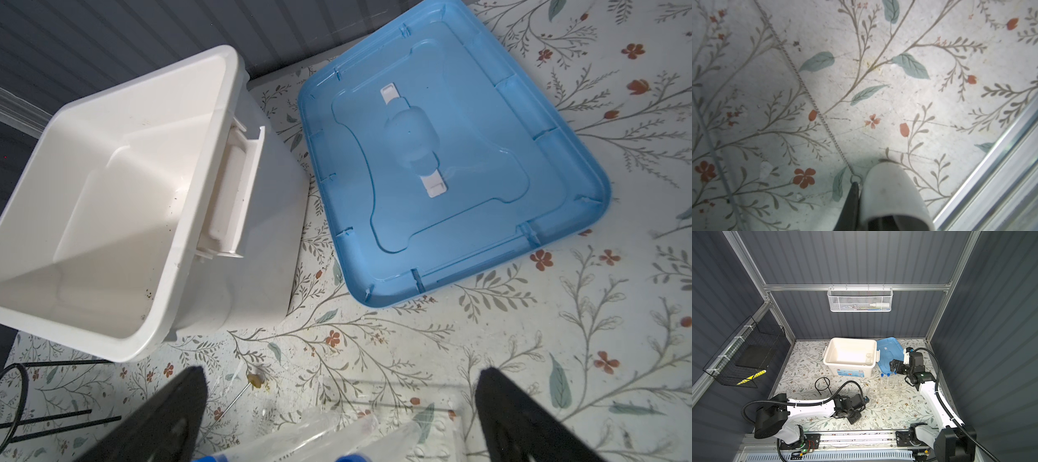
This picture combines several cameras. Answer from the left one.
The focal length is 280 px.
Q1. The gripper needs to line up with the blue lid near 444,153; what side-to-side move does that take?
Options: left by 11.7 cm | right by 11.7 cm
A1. right by 11.7 cm

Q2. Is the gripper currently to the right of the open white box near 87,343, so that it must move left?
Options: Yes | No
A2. Yes

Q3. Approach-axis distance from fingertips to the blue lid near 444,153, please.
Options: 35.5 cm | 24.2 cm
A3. 24.2 cm

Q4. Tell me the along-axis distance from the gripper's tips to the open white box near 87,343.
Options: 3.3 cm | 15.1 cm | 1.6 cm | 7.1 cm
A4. 7.1 cm

